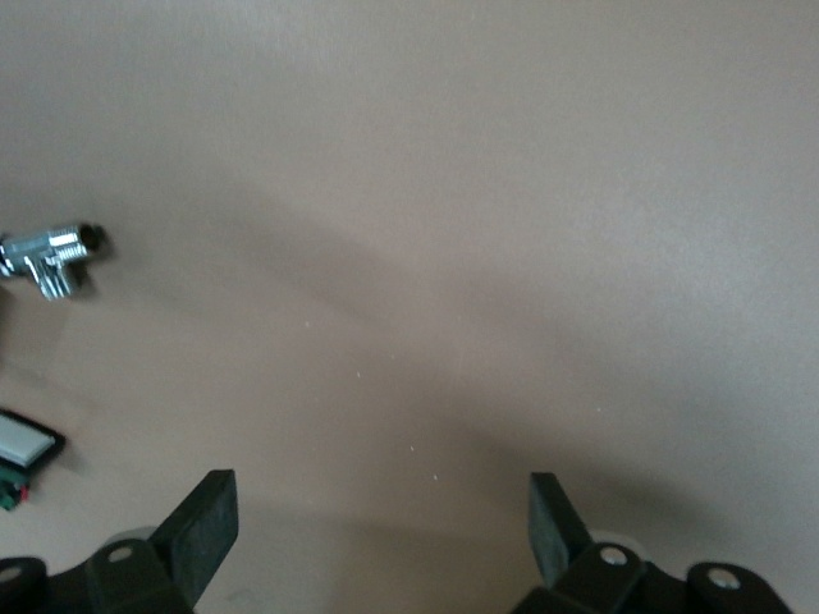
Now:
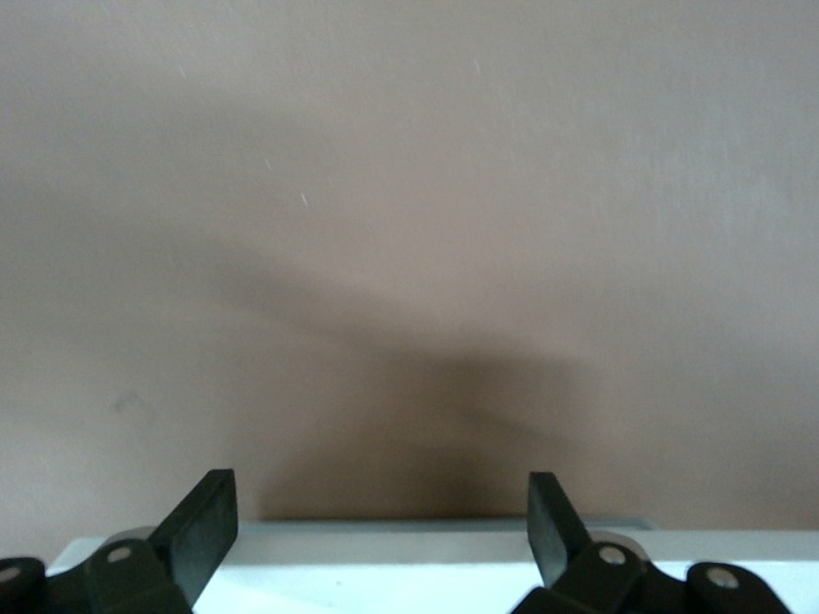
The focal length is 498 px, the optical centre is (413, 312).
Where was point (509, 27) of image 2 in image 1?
[630, 389]
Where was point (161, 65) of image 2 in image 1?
[343, 369]
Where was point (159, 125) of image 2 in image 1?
[329, 409]
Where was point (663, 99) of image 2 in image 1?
[738, 453]
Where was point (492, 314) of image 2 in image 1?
hidden
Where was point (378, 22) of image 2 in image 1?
[527, 369]
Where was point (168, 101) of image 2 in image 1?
[341, 394]
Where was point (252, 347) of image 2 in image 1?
[363, 573]
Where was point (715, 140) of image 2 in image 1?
[773, 486]
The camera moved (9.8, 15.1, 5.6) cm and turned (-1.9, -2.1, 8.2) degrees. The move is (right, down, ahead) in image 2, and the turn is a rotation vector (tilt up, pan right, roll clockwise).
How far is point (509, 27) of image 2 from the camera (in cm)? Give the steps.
In image 1: (630, 389)
Lens distortion: small
Corrected for the turn = (630, 389) rotated by (1.9, 2.1, -8.2) degrees = (659, 340)
Shift in y = 340 − 27 = 313 px
Pixels from centre = 340 − 312 = 28 px
Depth = (focal length × move down − pixels from centre × move ahead) ÷ shift = (498 × 15.1 − 28 × 5.6) ÷ 313 = (7519.8 − 156.8) ÷ 313 = 7363 ÷ 313 = 23.5 cm
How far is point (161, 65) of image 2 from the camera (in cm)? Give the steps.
In image 1: (343, 369)
Lens distortion: small
Corrected for the turn = (343, 369) rotated by (1.9, 2.1, -8.2) degrees = (369, 360)
Shift in y = 360 − 65 = 295 px
Pixels from centre = 360 − 312 = 48 px
Depth = (focal length × move down − pixels from centre × move ahead) ÷ shift = (498 × 15.1 − 48 × 5.6) ÷ 295 = (7519.8 − 268.8) ÷ 295 = 7251 ÷ 295 = 24.6 cm
